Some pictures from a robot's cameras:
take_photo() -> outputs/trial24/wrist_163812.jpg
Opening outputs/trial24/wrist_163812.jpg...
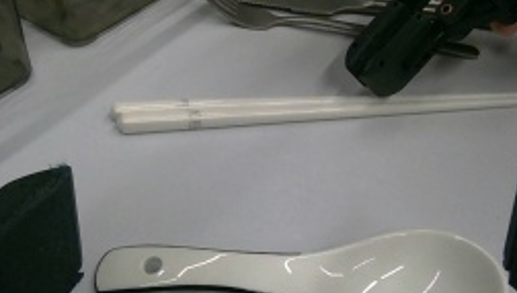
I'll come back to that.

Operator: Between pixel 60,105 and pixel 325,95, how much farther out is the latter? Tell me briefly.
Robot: Around 3.2 cm deeper.
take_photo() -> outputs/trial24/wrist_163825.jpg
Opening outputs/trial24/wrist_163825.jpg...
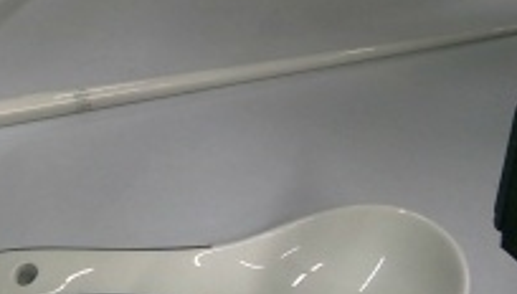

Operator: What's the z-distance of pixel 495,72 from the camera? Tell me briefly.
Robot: Roughly 25.0 cm from the viewpoint.
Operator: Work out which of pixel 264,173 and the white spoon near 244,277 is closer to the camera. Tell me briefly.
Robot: Closer: the white spoon near 244,277
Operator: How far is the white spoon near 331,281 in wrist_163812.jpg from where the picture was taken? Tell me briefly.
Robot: The camera is 14.8 cm from the white spoon near 331,281 in wrist_163812.jpg.
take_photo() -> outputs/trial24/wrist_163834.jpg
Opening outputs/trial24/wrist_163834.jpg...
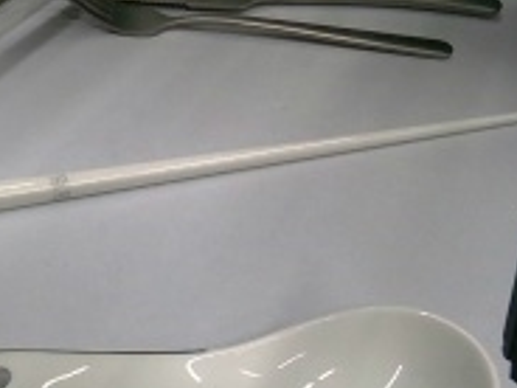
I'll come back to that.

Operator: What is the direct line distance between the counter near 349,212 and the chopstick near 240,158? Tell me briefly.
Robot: 4.1 cm or so.
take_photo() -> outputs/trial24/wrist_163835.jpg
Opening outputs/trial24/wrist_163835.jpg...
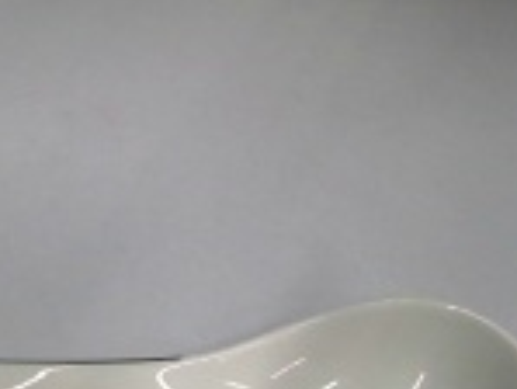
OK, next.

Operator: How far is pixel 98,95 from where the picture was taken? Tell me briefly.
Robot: It's roughly 21.0 cm from the lens.
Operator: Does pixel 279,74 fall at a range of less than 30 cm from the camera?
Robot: yep
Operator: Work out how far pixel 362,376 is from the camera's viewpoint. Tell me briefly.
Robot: It's about 15.5 cm away.
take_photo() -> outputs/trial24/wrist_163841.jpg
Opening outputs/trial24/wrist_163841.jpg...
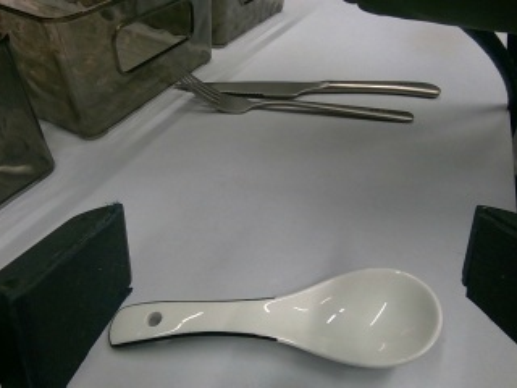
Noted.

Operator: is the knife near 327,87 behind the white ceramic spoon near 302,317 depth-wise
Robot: yep
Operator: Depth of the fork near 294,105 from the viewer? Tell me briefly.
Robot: It's roughly 27.2 cm from the lens.
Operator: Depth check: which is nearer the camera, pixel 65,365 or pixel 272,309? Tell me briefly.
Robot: pixel 65,365
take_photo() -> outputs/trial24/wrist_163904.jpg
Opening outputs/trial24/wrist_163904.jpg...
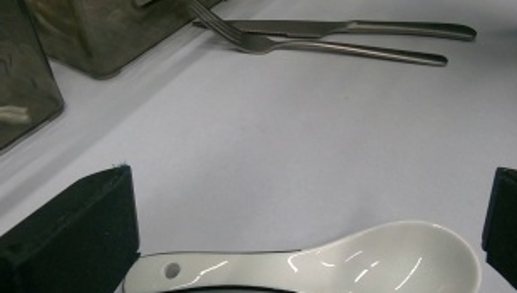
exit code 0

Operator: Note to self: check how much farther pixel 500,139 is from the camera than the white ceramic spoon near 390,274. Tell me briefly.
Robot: Pixel 500,139 is farther by 7.3 cm.
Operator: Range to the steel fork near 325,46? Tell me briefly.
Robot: Approximately 26.3 cm.
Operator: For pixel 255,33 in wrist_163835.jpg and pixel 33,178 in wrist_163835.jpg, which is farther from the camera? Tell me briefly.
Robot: Pixel 255,33 in wrist_163835.jpg is further.
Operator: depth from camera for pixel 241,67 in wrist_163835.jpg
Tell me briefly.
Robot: Looks like 23.0 cm.
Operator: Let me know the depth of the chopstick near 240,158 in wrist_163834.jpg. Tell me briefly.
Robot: The chopstick near 240,158 in wrist_163834.jpg sits about 21.3 cm away.
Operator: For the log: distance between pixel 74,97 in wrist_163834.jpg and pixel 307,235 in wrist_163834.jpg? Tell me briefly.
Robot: Looks like 10.1 cm.
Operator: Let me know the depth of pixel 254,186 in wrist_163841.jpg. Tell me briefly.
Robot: Somewhere near 21.2 cm.
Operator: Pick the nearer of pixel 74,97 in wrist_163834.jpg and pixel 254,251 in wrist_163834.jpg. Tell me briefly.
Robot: Pixel 254,251 in wrist_163834.jpg.
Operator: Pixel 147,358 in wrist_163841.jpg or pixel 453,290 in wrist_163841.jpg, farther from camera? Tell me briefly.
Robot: Pixel 453,290 in wrist_163841.jpg is further.
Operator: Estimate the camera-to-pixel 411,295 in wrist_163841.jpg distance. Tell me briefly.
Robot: Roughly 14.4 cm.
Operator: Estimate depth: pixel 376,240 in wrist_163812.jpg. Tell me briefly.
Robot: About 15.8 cm.
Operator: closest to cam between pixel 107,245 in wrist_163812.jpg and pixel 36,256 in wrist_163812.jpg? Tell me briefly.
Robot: It's pixel 36,256 in wrist_163812.jpg.
